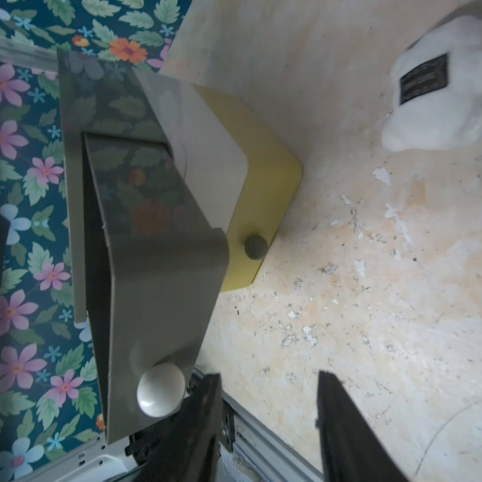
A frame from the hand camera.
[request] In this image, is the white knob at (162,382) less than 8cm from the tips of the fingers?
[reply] no
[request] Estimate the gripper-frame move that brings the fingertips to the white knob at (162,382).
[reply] left: 6.2cm; down: 6.2cm; forward: 4.8cm
